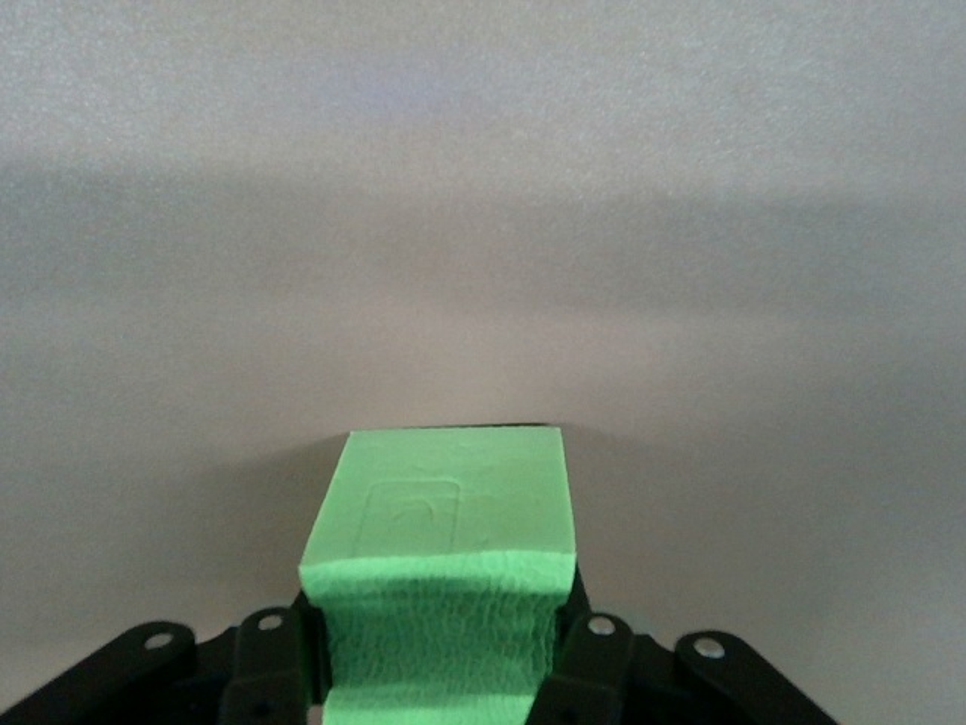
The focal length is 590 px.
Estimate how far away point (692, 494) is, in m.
0.19
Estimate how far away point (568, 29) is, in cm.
13.9
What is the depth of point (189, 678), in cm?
10.4
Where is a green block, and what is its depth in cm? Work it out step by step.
Location: (441, 558)
Endpoints: (301, 575), (572, 575)
Size in pixels = 572 - 301 = 271 px
True size ≈ 5.3 cm
Distance from the camera = focal length * true size / size in pixels = 590 * 5.3 / 271 = 11.5 cm
